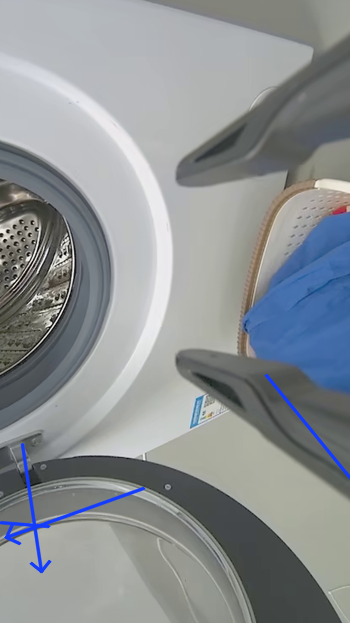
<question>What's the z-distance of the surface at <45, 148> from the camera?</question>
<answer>38.9 centimetres</answer>
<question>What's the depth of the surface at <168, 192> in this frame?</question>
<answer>47.8 centimetres</answer>
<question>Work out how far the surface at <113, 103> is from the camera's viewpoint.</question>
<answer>38.9 centimetres</answer>
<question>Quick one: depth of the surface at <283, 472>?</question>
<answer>80.0 centimetres</answer>
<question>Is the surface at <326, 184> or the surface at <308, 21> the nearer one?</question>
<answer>the surface at <326, 184></answer>
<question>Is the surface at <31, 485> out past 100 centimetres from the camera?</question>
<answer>no</answer>
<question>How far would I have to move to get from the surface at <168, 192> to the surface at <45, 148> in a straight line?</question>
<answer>14.9 centimetres</answer>
